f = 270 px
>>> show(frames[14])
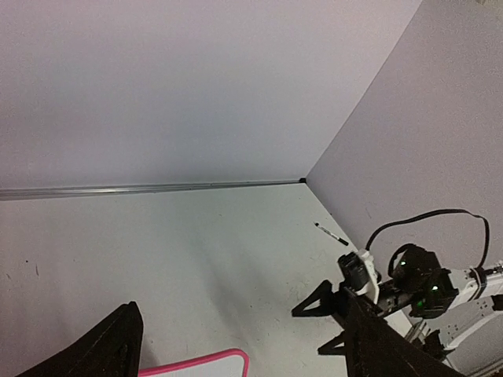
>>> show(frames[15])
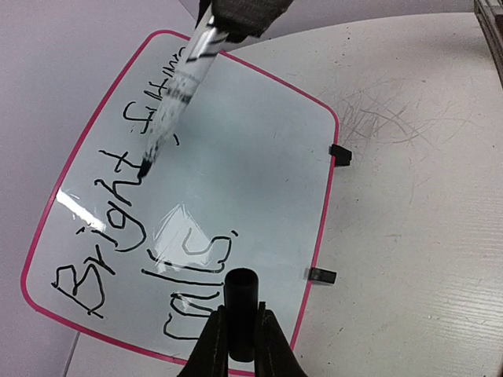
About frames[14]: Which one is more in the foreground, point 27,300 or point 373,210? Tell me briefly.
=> Point 27,300 is the nearer one.
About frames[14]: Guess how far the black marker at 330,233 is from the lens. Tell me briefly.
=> It's roughly 35.1 inches from the lens.
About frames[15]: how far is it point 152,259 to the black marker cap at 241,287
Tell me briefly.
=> I get 6.5 inches.
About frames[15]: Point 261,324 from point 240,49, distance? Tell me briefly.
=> Estimated: 29.8 inches.
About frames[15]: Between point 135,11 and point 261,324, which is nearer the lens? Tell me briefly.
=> Point 261,324.
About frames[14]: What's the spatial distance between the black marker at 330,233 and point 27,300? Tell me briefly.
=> roughly 34.9 inches
